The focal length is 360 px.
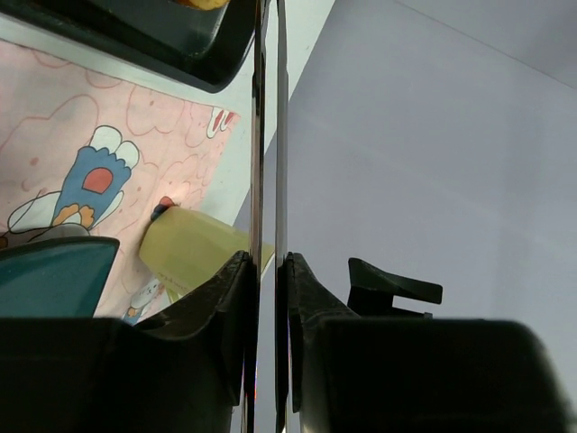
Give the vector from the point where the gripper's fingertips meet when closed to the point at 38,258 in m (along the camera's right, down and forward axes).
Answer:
(-0.112, 0.002, 0.019)

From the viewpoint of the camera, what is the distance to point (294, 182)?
718 mm

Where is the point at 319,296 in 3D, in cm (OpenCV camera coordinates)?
(1.0, 2.0, 9.4)

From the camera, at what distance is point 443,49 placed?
632mm

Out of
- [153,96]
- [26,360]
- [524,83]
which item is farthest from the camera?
[524,83]

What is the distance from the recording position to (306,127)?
2.273 ft

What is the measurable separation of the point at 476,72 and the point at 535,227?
12.13 inches

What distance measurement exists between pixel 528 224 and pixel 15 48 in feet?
2.545

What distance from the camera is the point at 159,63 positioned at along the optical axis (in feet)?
0.587

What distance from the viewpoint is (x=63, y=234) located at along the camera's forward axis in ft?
0.688

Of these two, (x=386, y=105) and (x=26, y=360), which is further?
(x=386, y=105)

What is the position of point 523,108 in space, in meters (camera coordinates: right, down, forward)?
(0.432, -0.199, 0.626)

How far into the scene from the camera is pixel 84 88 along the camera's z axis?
0.556ft

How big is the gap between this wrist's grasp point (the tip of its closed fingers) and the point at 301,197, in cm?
57.7

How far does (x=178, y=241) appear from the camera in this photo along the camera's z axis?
0.312 metres

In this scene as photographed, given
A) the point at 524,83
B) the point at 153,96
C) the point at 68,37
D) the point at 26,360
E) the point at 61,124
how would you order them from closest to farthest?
1. the point at 26,360
2. the point at 68,37
3. the point at 61,124
4. the point at 153,96
5. the point at 524,83

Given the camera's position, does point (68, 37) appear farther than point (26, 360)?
Yes

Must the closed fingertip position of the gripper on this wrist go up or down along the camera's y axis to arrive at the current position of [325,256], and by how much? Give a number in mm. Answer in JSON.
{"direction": "down", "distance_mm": 59}

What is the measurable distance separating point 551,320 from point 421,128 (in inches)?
17.88

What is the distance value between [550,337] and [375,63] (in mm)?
633

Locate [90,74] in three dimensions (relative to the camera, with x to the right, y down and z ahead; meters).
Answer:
(-0.092, -0.070, 0.168)

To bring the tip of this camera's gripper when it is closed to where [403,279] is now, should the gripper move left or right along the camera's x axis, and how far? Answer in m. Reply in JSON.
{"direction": "right", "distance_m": 0.143}

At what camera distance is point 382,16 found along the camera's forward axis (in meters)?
0.638

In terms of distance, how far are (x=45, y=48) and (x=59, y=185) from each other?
72mm

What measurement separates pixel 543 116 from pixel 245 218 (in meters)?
0.577

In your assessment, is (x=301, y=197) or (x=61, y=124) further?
(x=301, y=197)

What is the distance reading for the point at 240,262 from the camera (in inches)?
4.91
